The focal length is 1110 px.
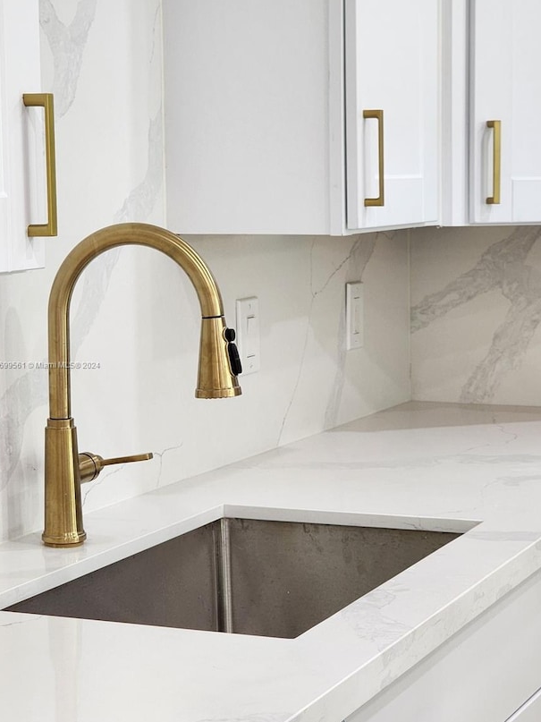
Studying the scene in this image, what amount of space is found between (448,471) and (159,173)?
64 cm

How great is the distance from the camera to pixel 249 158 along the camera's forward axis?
1598mm

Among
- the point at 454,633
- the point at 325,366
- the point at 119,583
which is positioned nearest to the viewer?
the point at 454,633

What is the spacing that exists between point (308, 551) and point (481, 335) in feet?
3.37

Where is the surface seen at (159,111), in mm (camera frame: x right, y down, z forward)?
(-163, -368, 1635)

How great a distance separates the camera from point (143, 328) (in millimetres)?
1615

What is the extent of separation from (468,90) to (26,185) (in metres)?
1.09

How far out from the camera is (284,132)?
5.18 feet

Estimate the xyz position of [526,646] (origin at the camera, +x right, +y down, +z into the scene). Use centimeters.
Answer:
(32, 35, 137)

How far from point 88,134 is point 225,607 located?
673 millimetres

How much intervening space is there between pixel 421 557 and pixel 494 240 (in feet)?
3.55

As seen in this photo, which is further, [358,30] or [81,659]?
[358,30]

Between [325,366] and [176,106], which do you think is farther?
[325,366]

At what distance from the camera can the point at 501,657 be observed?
1.30 m

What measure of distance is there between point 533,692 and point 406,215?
749 mm

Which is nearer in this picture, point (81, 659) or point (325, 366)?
point (81, 659)

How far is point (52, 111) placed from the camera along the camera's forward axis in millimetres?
1051

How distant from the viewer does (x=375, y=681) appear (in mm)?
970

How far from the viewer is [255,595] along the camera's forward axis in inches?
60.4

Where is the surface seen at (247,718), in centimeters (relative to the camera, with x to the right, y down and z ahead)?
(-2, 27, 84)

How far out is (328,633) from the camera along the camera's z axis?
40.4 inches

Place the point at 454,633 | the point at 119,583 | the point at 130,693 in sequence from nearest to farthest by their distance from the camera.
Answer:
the point at 130,693 < the point at 454,633 < the point at 119,583

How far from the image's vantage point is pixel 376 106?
1.60 metres
